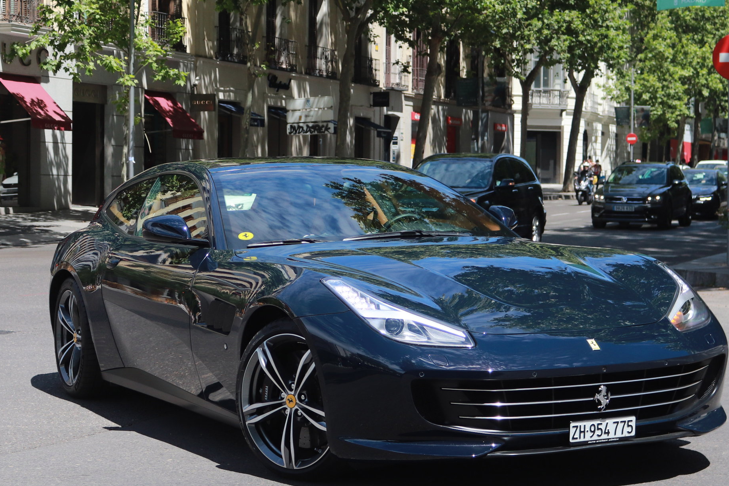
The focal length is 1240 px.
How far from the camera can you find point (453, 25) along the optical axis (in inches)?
1639

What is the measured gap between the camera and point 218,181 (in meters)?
6.30

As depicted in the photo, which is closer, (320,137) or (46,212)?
(46,212)

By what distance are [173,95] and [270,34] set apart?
6.62 m

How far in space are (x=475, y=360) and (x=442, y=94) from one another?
56.8 meters

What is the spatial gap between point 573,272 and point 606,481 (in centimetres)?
92

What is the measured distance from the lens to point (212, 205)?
243 inches

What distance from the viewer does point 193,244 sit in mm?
6071

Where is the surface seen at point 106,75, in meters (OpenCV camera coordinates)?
(-7.36, -4.78, 35.59)

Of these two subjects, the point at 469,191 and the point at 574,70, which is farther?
the point at 574,70

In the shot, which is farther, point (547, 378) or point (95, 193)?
point (95, 193)

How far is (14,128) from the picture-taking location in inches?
1291

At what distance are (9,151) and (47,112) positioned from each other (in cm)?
179

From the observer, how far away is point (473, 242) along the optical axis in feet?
19.9

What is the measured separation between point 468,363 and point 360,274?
0.73 metres

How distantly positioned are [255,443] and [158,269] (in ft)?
4.16

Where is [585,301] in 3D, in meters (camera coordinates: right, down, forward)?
(0.92, 0.24, 5.19)

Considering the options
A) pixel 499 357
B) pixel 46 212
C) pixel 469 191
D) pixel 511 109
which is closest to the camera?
pixel 499 357

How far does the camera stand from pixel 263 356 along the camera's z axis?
5354mm

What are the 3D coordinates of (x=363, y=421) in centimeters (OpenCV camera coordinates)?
(0, 70, 490)

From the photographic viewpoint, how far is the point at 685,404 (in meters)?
5.23

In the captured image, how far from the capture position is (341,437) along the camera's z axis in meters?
4.96

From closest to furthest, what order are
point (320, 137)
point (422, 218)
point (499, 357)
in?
point (499, 357)
point (422, 218)
point (320, 137)
